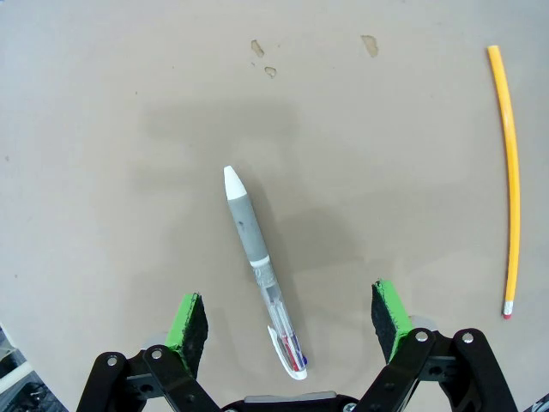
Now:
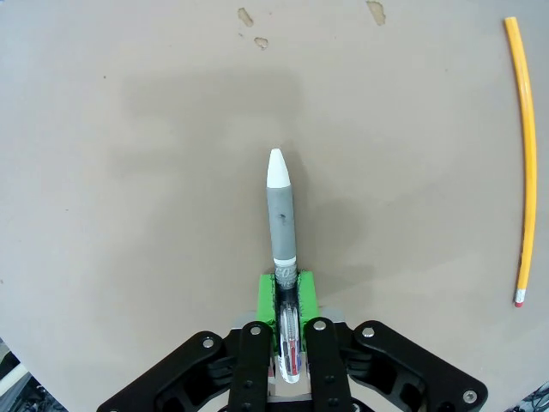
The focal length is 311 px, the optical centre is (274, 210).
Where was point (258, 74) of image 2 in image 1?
[266, 98]
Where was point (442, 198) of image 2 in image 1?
[428, 212]
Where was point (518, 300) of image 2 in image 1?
[506, 312]
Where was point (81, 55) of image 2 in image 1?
[109, 72]
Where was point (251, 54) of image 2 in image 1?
[261, 81]
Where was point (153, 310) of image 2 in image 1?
[161, 309]
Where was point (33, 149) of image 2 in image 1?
[59, 154]
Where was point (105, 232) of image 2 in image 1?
[121, 233]
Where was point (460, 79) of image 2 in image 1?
[445, 104]
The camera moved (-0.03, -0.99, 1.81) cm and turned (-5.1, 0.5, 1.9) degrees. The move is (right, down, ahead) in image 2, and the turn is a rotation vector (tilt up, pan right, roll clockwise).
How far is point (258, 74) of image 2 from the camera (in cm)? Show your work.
Same point in image 1: (266, 98)
Lens distortion: too large to triangulate
Estimated depth ≈ 12.6 cm
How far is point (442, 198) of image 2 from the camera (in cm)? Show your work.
Same point in image 1: (428, 212)
Lens distortion: too large to triangulate
Estimated depth ≈ 14.4 cm
